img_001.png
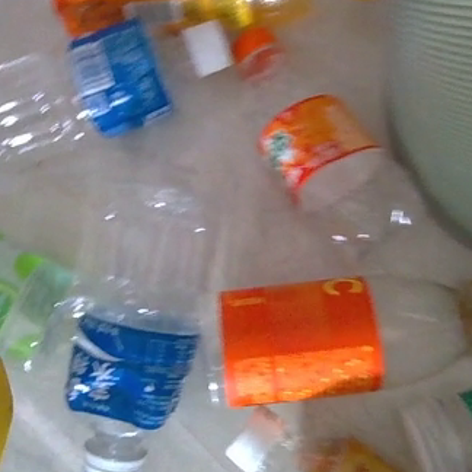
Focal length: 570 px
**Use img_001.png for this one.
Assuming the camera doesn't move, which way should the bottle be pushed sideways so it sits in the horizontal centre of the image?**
left

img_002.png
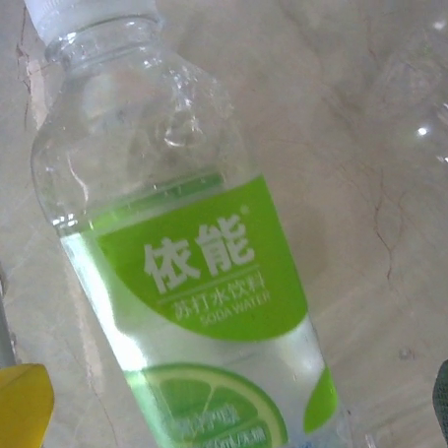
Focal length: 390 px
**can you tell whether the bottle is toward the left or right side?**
left

